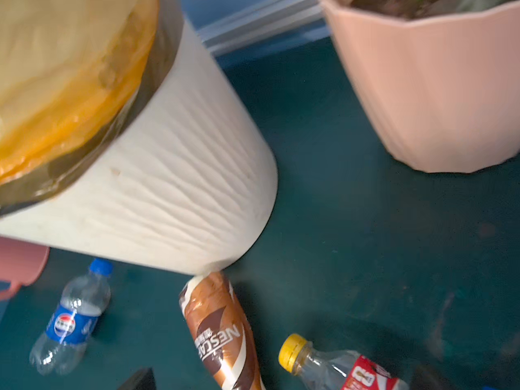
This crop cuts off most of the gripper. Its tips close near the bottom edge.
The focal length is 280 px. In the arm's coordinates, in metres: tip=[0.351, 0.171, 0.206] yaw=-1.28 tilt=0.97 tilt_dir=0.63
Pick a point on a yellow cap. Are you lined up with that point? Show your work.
Yellow cap: pixel (295, 342)
Spot straight below the gripper: (352, 365)
Error right in the picture ≈ -0.050 m
Error up in the picture ≈ 0.017 m
Picture right, in the arm's axes = (cos(yaw), sin(yaw)) = (cos(-1.28), sin(-1.28)) = (0.287, -0.958)
Picture up, in the arm's axes = (-sin(yaw), cos(yaw)) = (0.958, 0.287)
Move = error right × picture right + error up × picture up = -0.050 × (0.287, -0.958) + 0.017 × (0.958, 0.287) = (0.002, 0.053) m
Target = tip + move = (0.351, 0.171) + (0.002, 0.053) = (0.353, 0.224) m
Distance to move = √(0.002² + 0.053²) = 0.053 m
Lined up (within 0.02 m)? 0.053 ≥ 0.02, so no
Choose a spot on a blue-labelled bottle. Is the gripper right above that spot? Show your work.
Blue-labelled bottle: pixel (61, 344)
Spot straight below the gripper: (352, 365)
Error right in the picture ≈ -0.402 m
Error up in the picture ≈ 0.021 m
Picture right, in the arm's axes = (cos(yaw), sin(yaw)) = (cos(-1.28), sin(-1.28)) = (0.287, -0.958)
Picture up, in the arm's axes = (-sin(yaw), cos(yaw)) = (0.958, 0.287)
Move = error right × picture right + error up × picture up = -0.402 × (0.287, -0.958) + 0.021 × (0.958, 0.287) = (-0.095, 0.391) m
Target = tip + move = (0.351, 0.171) + (-0.095, 0.391) = (0.256, 0.562) m
Distance to move = √((-0.095)² + 0.391²) = 0.402 m
Lined up (within 0.02 m)? 0.402 ≥ 0.02, so no
